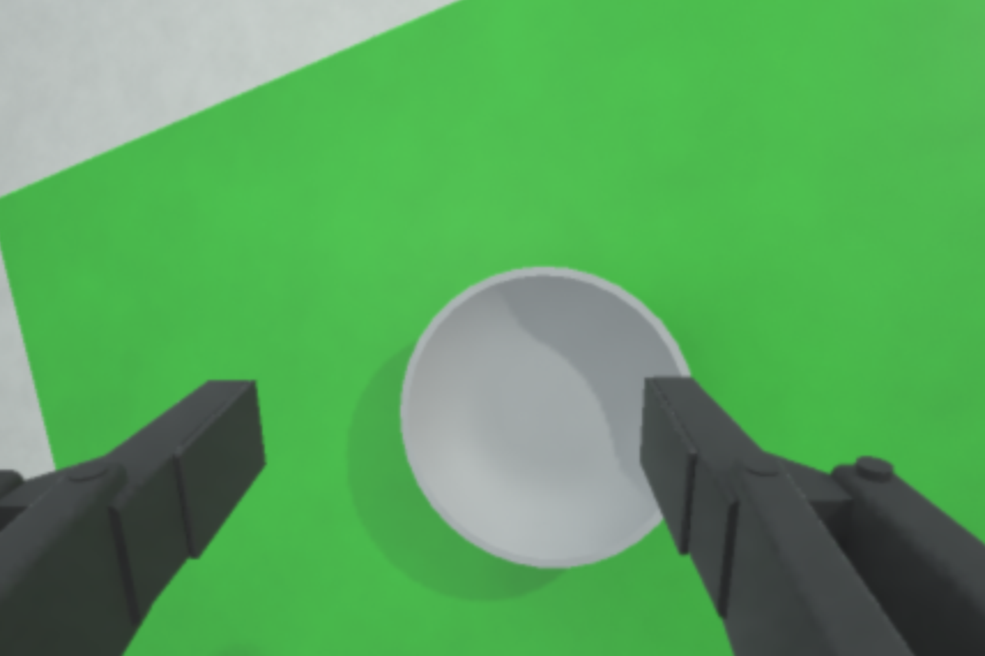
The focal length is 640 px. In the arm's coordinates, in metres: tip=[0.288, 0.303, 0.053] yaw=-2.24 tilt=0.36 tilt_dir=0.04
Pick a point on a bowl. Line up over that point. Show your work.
Bowl: at (537, 415)
Where the gripper would land: (554, 369)
Error right in the image ≈ -0.007 m
Error up in the image ≈ -0.018 m
Image right, in the arm's axes = (cos(yaw), sin(yaw)) = (cos(-2.24), sin(-2.24)) = (-0.620, -0.784)
Image up, in the arm's axes = (-sin(yaw), cos(yaw)) = (0.784, -0.620)
Move = error right × image right + error up × image up = -0.007 × (-0.620, -0.784) + (-0.018) × (0.784, -0.620) = (-0.010, 0.017) m
New position = tip + move = (0.288, 0.303) + (-0.010, 0.017) = (0.278, 0.320) m
Distance to move = √((-0.010)² + 0.017²) = 0.01972 m
Already lined up (within 0.02 m)? 0.01972 < 0.02, so yes
